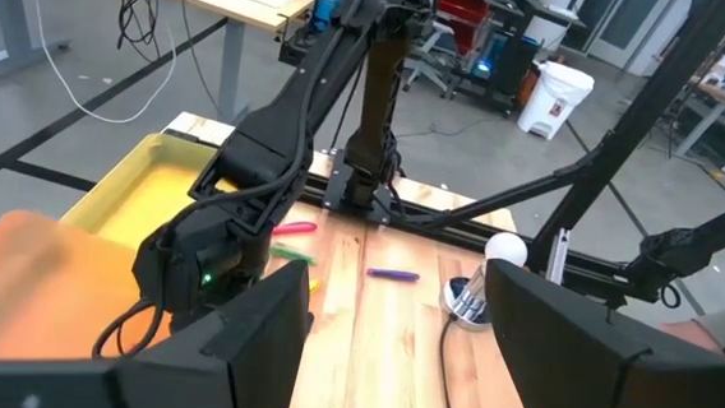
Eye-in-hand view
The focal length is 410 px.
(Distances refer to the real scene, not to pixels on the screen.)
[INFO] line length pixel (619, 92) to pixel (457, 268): 567 cm
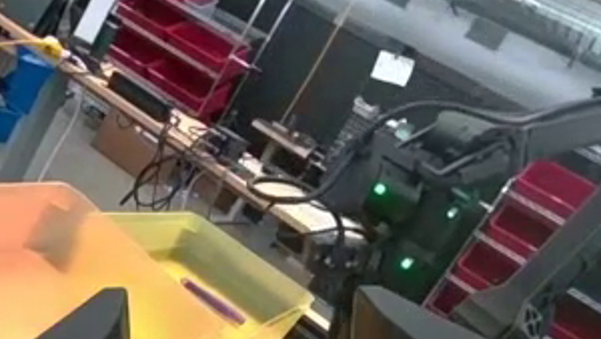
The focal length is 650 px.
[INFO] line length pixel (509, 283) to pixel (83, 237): 46 cm
